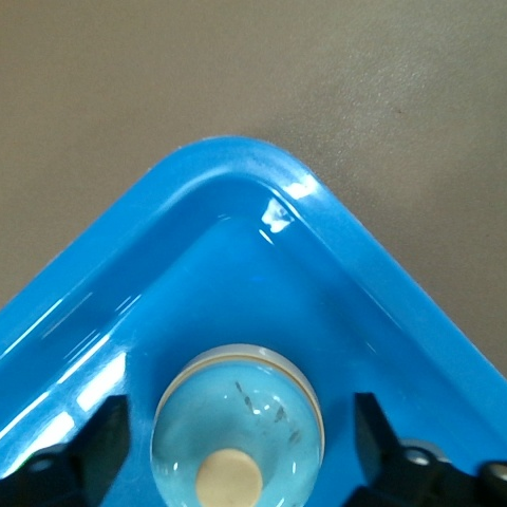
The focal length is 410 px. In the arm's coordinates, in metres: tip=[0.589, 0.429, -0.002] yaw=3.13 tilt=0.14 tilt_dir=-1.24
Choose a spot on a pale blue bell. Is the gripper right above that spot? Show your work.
Pale blue bell: at (239, 423)
Where the gripper would land: (241, 403)
Offset right in the image ≈ 0.003 m
Offset up in the image ≈ 0.007 m (as if seen from straight overhead; perspective puts the point's pixel below the landing spot)
Image right, in the arm's axes = (cos(yaw), sin(yaw)) = (cos(3.13), sin(3.13)) = (-1.000, 0.012)
Image up, in the arm's axes = (-sin(yaw), cos(yaw)) = (-0.012, -1.000)
Move = offset right × image right + offset up × image up = 0.003 × (-1.000, 0.012) + 0.007 × (-0.012, -1.000) = (-0.003, -0.007) m
New position = tip + move = (0.589, 0.429) + (-0.003, -0.007) = (0.586, 0.422) m
Distance to move = √((-0.003)² + (-0.007)²) = 0.008 m
Lined up (within 0.02 m)? 0.008 < 0.02, so yes
